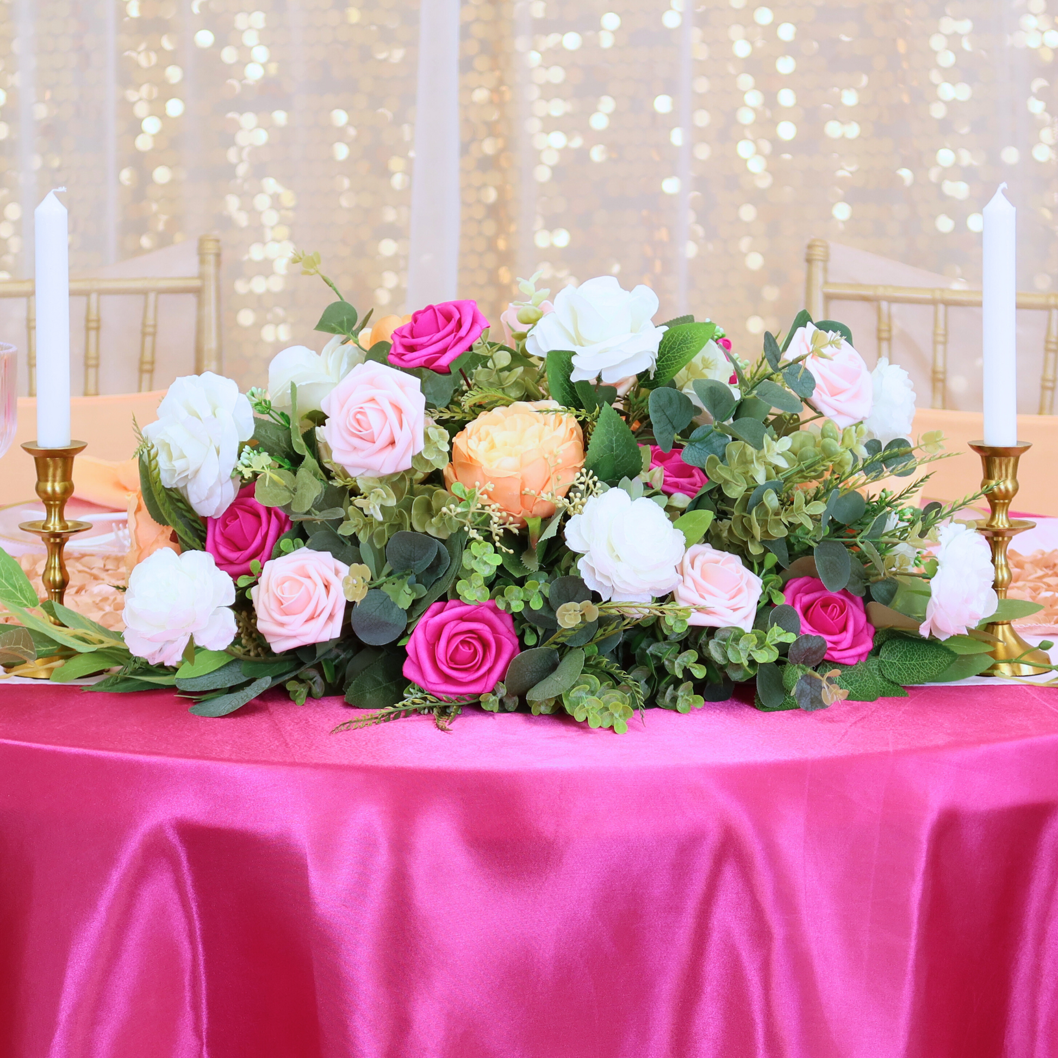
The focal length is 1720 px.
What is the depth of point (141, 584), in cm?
104.1
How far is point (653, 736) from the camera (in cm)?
104.8
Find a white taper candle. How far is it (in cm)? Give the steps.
Position in the image: (1000, 323)
Edges: (1000, 185), (1002, 443)
Apparent span = √((1002 - 1000)² + (443 - 185)²) = 258 px
Actual span ≈ 17.5 cm
Distance = focal length × actual span / apparent span = 1720 × 17.5 / 258 = 116.7 cm
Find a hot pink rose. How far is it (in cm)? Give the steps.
Position in the image: (460, 647)
Edges: (404, 671), (513, 627)
Apparent span = √((513 - 404)² + (671 - 627)²) = 118 px
Actual span ≈ 7.3 cm
Distance = focal length × actual span / apparent span = 1720 × 7.3 / 118 = 106.4 cm
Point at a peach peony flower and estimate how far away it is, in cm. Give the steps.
Position in the image: (520, 456)
Edges: (445, 468), (583, 447)
Apparent span = √((583 - 445)² + (468 - 447)²) = 140 px
Actual span ≈ 8.7 cm
Distance = focal length × actual span / apparent span = 1720 × 8.7 / 140 = 106.9 cm
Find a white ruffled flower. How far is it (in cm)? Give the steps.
Position in the image: (201, 439)
Edges: (202, 373), (202, 516)
Apparent span = 516 - 373 = 143 px
Actual span ≈ 9.0 cm
Distance = focal length × actual span / apparent span = 1720 × 9.0 / 143 = 108.3 cm
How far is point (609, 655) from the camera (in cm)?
110.5
